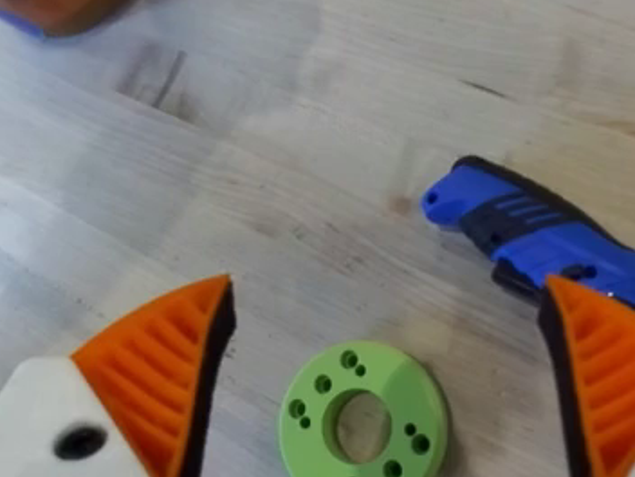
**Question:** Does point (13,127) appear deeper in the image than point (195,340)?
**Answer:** Yes.

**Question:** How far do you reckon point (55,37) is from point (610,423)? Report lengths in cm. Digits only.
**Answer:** 51.1

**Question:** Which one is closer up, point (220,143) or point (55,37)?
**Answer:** point (220,143)

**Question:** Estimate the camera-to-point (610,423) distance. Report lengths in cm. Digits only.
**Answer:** 10.4

